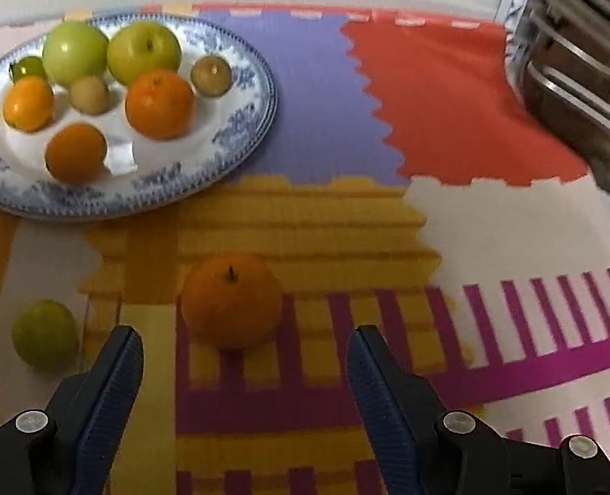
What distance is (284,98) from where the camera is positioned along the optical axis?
0.294 m

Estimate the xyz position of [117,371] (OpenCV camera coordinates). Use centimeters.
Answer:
(-4.4, 3.0, 9.8)

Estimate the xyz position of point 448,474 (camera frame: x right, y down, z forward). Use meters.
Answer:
(0.027, 0.041, 0.071)

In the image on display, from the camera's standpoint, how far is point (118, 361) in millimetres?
101

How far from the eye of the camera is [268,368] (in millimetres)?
185

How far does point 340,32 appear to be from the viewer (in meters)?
0.350

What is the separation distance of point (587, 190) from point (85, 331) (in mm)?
327

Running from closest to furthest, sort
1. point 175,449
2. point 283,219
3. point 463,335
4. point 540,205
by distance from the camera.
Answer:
1. point 175,449
2. point 463,335
3. point 283,219
4. point 540,205

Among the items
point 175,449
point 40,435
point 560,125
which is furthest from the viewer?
point 560,125

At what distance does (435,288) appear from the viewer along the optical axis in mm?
223

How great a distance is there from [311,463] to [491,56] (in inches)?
14.50

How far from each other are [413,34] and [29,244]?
1.133 ft

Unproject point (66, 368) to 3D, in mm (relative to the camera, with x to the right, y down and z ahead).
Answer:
(-99, 53, 167)

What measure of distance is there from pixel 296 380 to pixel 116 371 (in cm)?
9.9

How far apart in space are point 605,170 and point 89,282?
351 mm

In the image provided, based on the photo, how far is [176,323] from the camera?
19.0 cm

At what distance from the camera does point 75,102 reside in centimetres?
24.6

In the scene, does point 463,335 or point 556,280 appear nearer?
point 463,335

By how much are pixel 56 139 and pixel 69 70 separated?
0.070 m

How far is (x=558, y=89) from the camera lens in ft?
0.781

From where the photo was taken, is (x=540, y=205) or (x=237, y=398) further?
(x=540, y=205)

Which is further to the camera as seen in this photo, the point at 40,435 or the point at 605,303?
the point at 605,303

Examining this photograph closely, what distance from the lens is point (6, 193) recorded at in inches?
7.88
